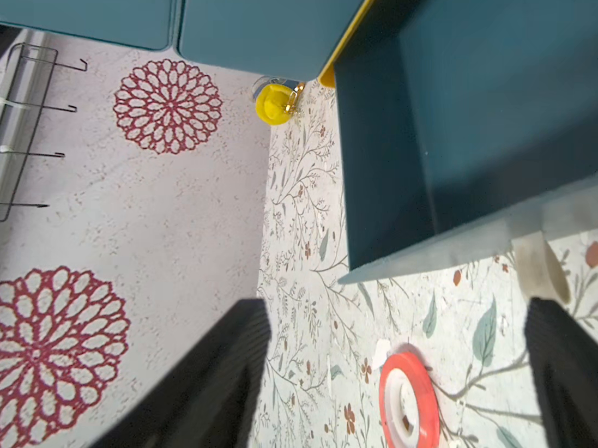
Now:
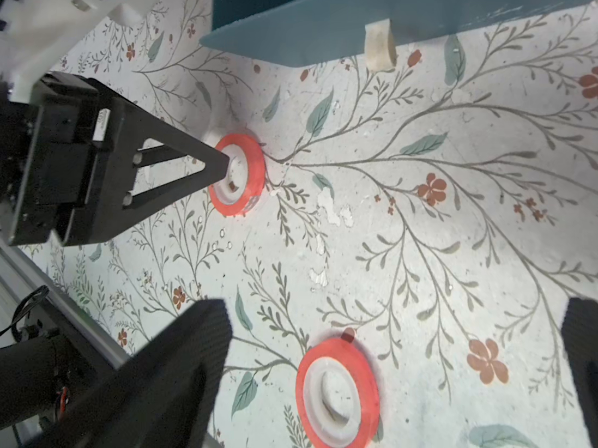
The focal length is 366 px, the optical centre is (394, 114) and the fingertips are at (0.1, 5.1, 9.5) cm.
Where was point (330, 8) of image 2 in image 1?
[467, 237]
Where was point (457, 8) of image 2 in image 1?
out of view
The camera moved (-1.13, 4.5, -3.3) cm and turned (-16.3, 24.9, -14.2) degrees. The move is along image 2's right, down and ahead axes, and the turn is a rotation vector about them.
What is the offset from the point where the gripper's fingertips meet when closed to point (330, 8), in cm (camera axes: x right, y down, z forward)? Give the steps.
Same point in image 1: (467, 237)
Lens distortion: small, but non-square pixels can throw off triangulation
Estimated depth ≈ 16.5 cm
Right of the camera ≈ -2.9 cm
Down from the camera ≈ -4.4 cm
Offset = (right, down, depth) − fingertips = (-2.9, -4.4, 16.5) − (0.1, 5.1, 9.5) = (-3.0, -9.5, 7.0) cm
Between the fingers? no
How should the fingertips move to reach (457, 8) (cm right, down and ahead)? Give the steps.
Same point in image 1: out of view, so can't triangulate
Estimated depth ≈ 16.5 cm
Right of the camera ≈ 2.8 cm
Down from the camera ≈ -4.4 cm
Offset = (right, down, depth) − fingertips = (2.8, -4.4, 16.5) − (0.1, 5.1, 9.5) = (2.7, -9.5, 7.0) cm
Between the fingers? no
